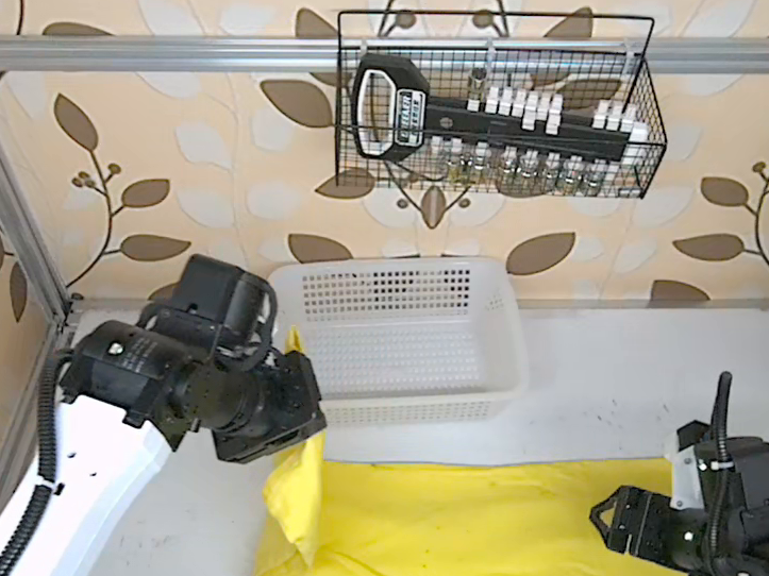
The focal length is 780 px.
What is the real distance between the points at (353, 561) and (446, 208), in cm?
52.3
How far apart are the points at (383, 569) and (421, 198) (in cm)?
52.3
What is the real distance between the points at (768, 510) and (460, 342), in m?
0.603
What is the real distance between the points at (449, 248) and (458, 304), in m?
0.086
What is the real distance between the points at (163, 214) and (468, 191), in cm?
44.0
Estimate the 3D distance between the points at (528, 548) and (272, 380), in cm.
44.8
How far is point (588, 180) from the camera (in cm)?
89.7
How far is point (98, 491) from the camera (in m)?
0.454
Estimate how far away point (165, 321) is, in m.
0.554
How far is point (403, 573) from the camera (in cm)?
92.1
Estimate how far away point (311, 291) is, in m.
1.155
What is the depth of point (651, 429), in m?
1.092
